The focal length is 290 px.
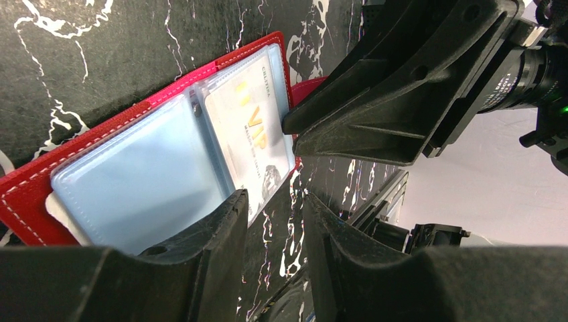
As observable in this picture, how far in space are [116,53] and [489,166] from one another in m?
0.729

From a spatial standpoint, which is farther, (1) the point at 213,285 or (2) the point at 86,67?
(2) the point at 86,67

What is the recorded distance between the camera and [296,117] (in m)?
0.189

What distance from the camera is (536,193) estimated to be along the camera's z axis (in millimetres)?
583

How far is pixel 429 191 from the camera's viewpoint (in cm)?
70.9

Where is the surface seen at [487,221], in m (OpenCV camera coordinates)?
(0.473, 0.131, 0.649)

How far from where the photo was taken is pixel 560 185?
0.557 metres

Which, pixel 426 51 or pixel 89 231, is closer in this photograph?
pixel 89 231

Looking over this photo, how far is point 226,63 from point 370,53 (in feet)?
0.290

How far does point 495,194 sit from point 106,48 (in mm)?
758

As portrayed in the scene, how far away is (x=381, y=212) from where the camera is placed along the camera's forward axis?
555mm

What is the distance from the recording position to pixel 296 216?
0.861ft

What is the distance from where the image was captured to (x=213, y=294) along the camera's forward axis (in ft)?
0.246

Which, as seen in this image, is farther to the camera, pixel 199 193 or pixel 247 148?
pixel 247 148

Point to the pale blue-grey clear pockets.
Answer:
(140, 168)

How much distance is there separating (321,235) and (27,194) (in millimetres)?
88

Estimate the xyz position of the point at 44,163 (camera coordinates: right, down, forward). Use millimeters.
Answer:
(-71, 0, 86)

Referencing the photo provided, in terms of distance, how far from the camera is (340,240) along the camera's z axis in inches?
3.35
